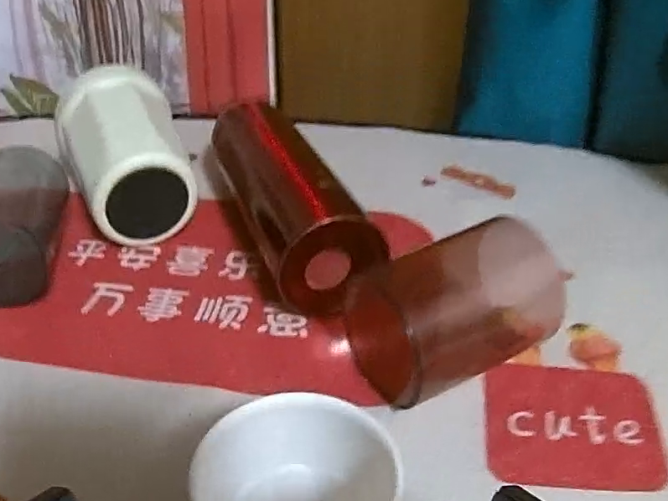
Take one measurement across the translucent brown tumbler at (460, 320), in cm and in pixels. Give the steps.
Physical size: about 6.4 cm
Edge pixels: (427, 246), (483, 371)
Size in the image = sqrt((483 - 427)^2 + (371 - 246)^2) = 137 px
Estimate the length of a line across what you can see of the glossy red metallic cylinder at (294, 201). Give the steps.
Physical size: about 6.0 cm
Edge pixels: (251, 235), (331, 172)
Size in the image = sqrt((331 - 251)^2 + (235 - 172)^2) = 102 px
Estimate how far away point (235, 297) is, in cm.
36.1
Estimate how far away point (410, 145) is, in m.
0.507
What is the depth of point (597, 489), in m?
0.255
